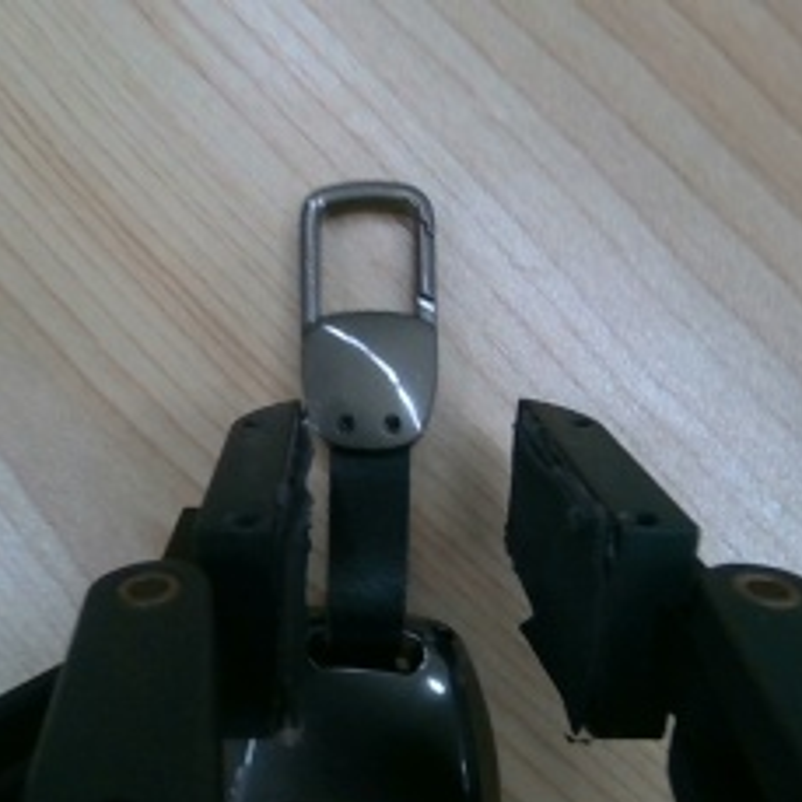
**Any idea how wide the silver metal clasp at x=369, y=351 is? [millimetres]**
21 millimetres

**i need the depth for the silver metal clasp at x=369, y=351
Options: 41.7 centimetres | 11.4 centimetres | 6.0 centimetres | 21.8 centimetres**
11.4 centimetres

